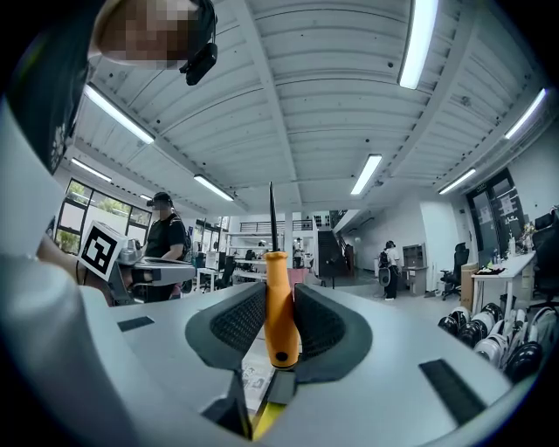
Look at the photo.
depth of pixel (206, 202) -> 4.60 m
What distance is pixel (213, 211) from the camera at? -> 5.14 m
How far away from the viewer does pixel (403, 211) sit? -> 2.97 m
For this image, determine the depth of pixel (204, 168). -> 2.59 m
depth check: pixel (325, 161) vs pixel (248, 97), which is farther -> pixel (325, 161)
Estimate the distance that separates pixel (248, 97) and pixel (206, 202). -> 4.19 m
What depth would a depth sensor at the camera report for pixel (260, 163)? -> 2.51 m
